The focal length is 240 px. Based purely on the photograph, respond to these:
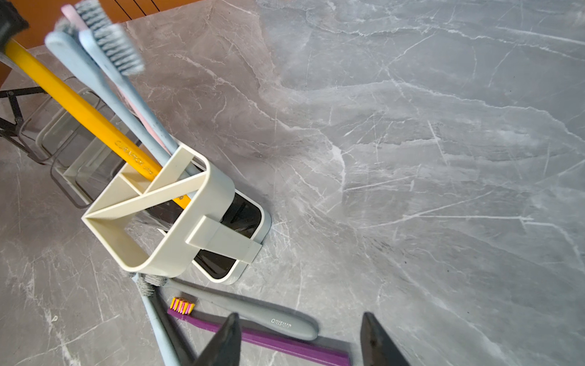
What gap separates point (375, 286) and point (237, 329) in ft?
0.514

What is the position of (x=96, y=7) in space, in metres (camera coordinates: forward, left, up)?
(0.128, 0.099, 0.083)

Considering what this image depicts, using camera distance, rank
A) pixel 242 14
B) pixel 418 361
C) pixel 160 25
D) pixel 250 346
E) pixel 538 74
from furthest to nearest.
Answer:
pixel 160 25, pixel 242 14, pixel 538 74, pixel 250 346, pixel 418 361

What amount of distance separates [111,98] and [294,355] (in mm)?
216

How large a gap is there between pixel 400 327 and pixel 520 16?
341mm

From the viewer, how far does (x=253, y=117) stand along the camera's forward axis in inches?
12.71

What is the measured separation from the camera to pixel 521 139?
0.222 metres

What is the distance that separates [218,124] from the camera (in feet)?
1.100

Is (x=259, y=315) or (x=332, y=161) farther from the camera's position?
(x=332, y=161)

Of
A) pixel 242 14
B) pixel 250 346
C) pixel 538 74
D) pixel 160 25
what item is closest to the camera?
pixel 250 346

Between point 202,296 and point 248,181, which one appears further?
point 248,181

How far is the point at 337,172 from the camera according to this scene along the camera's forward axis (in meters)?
0.260

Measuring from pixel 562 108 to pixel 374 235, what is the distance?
20.9 cm

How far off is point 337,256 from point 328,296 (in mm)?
34

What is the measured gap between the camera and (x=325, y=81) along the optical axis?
313 millimetres

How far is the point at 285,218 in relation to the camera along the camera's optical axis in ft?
0.843

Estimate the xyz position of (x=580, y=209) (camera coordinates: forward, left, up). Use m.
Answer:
(0.190, -0.233, -0.020)

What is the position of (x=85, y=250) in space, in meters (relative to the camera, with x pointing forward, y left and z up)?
(0.315, 0.260, -0.079)

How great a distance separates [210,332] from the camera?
0.235m

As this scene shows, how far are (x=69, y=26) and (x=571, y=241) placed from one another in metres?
0.350

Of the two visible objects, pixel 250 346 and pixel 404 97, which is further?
pixel 404 97

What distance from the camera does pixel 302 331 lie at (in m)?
0.210

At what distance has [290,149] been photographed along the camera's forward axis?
28.8 cm
